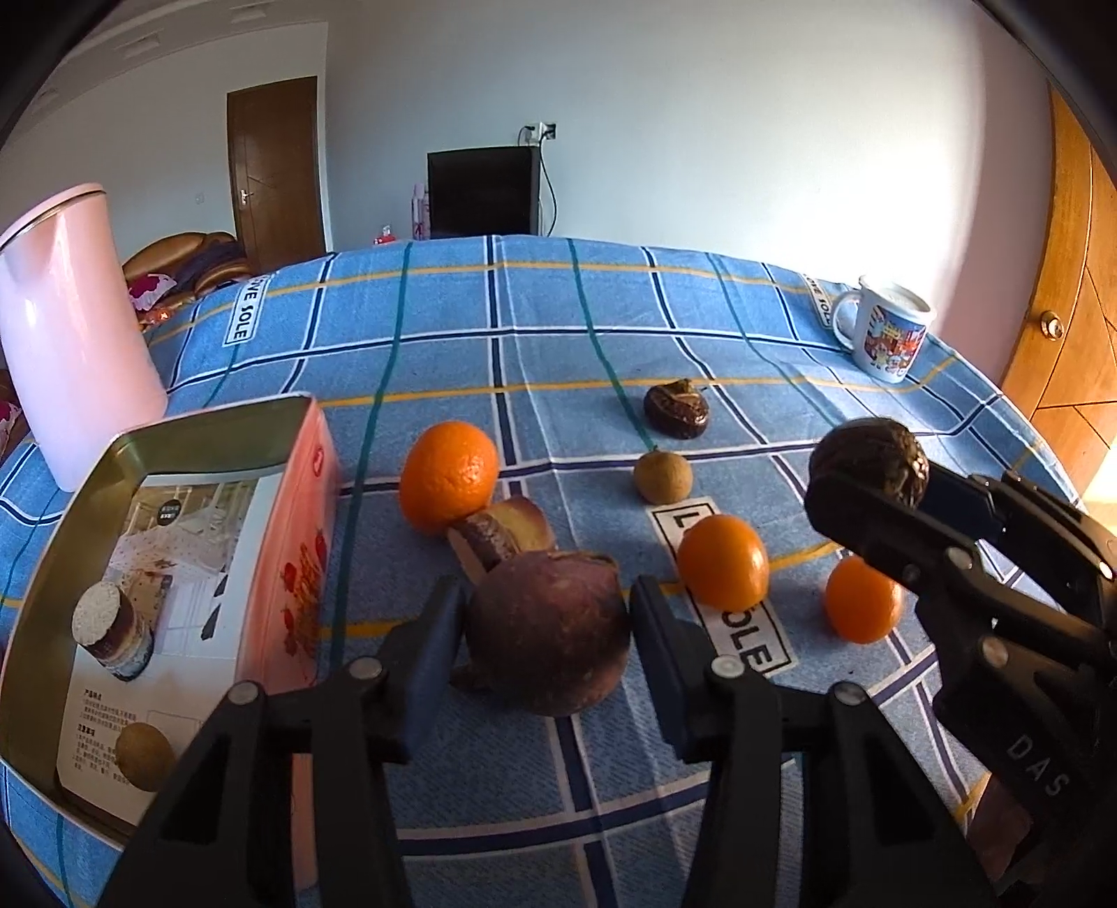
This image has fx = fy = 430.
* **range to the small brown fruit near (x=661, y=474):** 18.9 cm
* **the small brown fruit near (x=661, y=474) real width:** 2.8 cm
